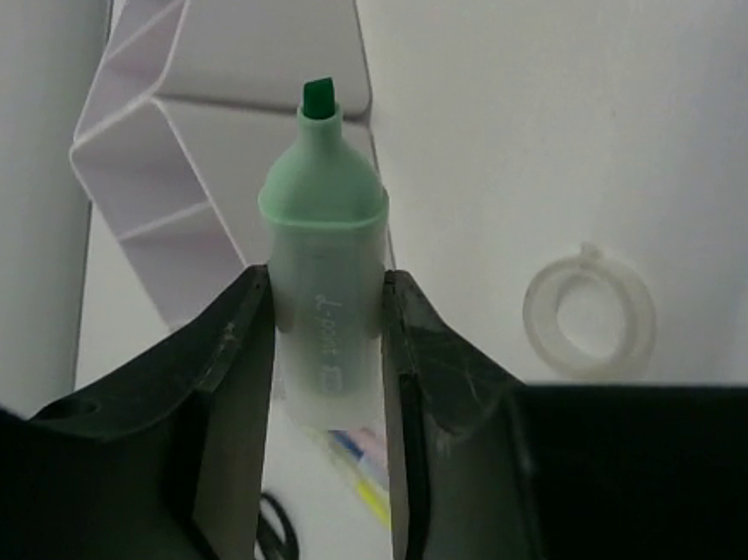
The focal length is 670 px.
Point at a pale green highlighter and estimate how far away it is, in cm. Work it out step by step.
Pixel: (323, 204)
Edge pixels: (272, 253), (385, 253)
Apparent size = 385 - 272 = 113 px
Actual size ≈ 2.2 cm
Depth = focal length · actual size / apparent size = 670 · 2.2 / 113 = 13.0 cm
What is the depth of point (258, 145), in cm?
31.3
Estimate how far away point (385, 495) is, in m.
0.368
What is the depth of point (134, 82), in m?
0.367
